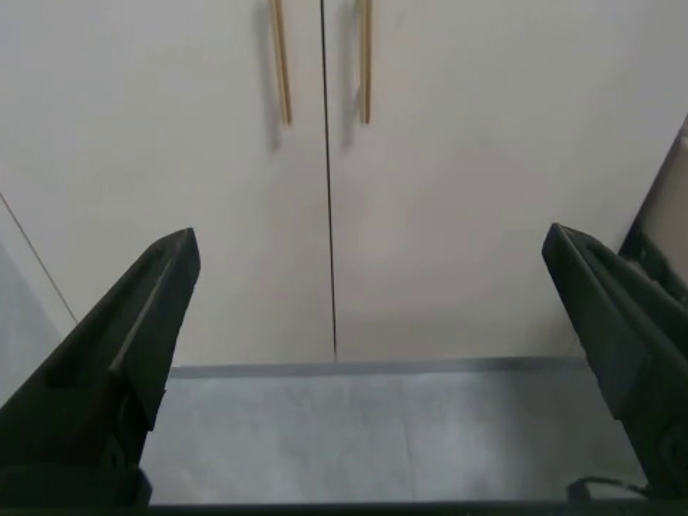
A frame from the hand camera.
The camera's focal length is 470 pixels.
Measure the cupboard doors near (x=457, y=187) to the spot at (x=72, y=82), straight line.

44.5 cm

Compute the norm of the vector from the spot at (x=647, y=109) to the spot at (x=271, y=496).

75.4 cm

Of the two, the spot at (x=86, y=194) and the spot at (x=72, y=82), which is closest to the camera?

The spot at (x=72, y=82)

Let me know the depth of the cupboard doors near (x=457, y=187).

58.0 cm

Would you say the spot at (x=271, y=496) lies more than 160 cm from where the camera is? Yes or no?

No

need distance the spot at (x=406, y=465) to the spot at (x=493, y=399)

21.3 cm

Is the spot at (x=493, y=399) farther from the camera than the spot at (x=35, y=252), or is it the other way around?

The spot at (x=493, y=399)

camera to the spot at (x=647, y=109) distance pls

51.7 cm

